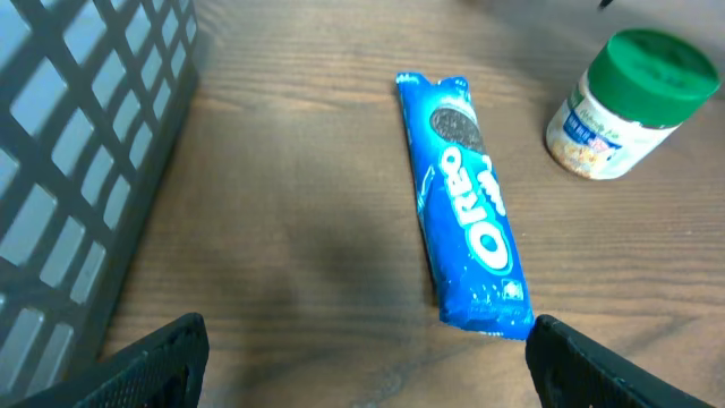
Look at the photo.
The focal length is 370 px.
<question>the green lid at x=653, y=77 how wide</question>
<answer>I'd say 6.3 centimetres.</answer>
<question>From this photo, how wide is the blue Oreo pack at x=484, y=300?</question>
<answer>5.3 centimetres, roughly.</answer>
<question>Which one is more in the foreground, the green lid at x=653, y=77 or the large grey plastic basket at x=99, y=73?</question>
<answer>Looks like the large grey plastic basket.</answer>
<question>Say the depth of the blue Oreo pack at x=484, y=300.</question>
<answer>Roughly 19.4 centimetres.</answer>
